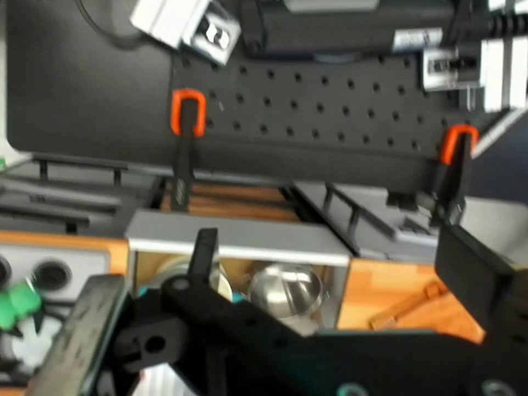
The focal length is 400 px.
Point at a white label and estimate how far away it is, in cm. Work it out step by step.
Location: (411, 39)
Opposite edges: (393, 41), (442, 37)
Size in the image = √((442 - 393)² + (41 - 37)²) = 49 px
Physical size ≈ 4.0 cm
Depth = focal length × physical size / size in the image = 400 × 4.0 / 49 = 32.7 cm
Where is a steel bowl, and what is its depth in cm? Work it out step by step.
Location: (286, 286)
Opposite edges: (248, 290), (323, 295)
Size in the image = √((323 - 248)² + (295 - 290)²) = 75 px
Physical size ≈ 12.7 cm
Depth = focal length × physical size / size in the image = 400 × 12.7 / 75 = 67.7 cm
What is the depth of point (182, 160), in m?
0.373
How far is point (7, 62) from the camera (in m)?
0.360
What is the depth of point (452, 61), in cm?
38.1
